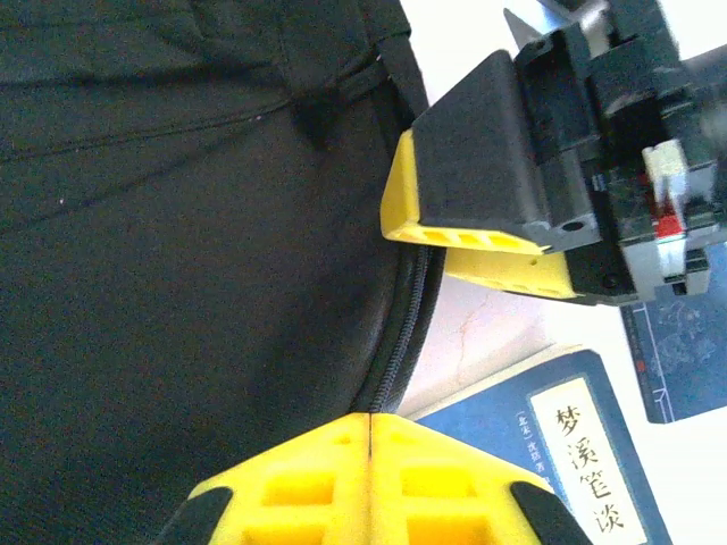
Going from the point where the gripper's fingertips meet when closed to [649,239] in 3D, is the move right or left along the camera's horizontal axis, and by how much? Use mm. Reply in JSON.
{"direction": "right", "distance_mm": 71}

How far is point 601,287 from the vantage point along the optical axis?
0.155 metres

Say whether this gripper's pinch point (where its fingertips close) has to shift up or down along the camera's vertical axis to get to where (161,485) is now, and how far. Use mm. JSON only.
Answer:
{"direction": "down", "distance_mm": 48}

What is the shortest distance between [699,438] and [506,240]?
10.08 inches

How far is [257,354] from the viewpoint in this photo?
0.191 metres

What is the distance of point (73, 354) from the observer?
0.578 feet

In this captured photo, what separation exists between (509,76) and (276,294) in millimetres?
126

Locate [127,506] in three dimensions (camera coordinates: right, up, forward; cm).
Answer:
(-8.8, -8.8, 16.5)

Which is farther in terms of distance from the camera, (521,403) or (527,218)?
(521,403)

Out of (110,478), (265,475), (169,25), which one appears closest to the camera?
(265,475)

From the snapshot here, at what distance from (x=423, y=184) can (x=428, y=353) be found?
0.419 ft

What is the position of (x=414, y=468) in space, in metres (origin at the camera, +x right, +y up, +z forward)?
(0.008, -0.031, 0.070)

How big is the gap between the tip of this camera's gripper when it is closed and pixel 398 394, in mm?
67

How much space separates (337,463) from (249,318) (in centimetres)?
13.2

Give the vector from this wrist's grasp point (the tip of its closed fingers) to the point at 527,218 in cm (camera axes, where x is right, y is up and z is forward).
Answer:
(3.9, 4.8, 1.8)

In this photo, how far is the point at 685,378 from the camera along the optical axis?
0.900ft

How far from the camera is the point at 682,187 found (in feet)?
0.338

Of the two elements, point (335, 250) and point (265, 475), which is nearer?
point (265, 475)

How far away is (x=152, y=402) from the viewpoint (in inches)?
7.02

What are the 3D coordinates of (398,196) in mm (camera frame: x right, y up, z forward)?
(11, 24, 145)

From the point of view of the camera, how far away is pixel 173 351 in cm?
18.5

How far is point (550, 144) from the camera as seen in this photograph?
118 millimetres

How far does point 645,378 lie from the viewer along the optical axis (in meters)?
0.271

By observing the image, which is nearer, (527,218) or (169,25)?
(527,218)

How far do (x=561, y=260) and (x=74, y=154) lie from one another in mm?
202

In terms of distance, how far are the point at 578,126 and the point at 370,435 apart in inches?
3.67

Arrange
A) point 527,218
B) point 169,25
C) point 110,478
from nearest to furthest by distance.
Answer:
point 527,218, point 110,478, point 169,25
